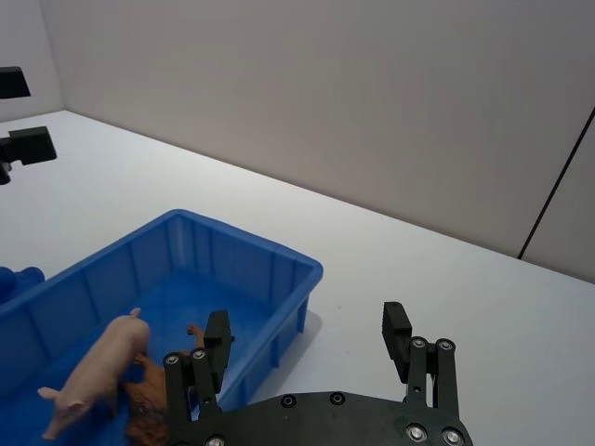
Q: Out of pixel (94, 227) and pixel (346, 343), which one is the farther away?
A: pixel (94, 227)
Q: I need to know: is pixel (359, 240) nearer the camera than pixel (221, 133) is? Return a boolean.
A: true
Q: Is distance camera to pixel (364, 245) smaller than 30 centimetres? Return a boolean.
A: false
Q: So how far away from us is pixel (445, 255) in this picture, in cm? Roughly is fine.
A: 47 centimetres
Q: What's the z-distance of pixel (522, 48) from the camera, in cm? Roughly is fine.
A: 38 centimetres
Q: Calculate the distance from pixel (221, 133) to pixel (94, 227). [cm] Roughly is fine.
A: 27 centimetres
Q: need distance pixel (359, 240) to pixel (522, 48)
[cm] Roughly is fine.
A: 28 centimetres
